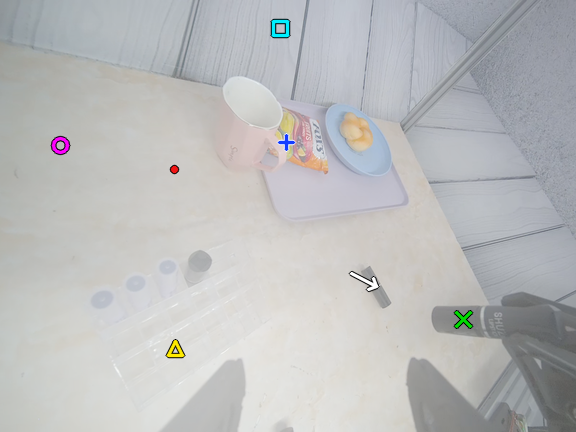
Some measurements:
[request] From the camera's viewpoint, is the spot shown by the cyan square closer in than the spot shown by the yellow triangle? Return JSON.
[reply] {"estimate": false}
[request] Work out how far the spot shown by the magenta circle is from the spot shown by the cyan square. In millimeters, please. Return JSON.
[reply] {"estimate_mm": 371}
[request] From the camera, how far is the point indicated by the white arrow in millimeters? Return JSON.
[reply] {"estimate_mm": 419}
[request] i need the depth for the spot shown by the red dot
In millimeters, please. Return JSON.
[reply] {"estimate_mm": 376}
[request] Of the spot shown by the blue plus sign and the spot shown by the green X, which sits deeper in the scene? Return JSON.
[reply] {"estimate": "spot shown by the blue plus sign"}
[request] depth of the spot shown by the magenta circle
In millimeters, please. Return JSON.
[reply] {"estimate_mm": 331}
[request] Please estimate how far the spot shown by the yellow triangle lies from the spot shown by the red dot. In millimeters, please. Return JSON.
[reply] {"estimate_mm": 224}
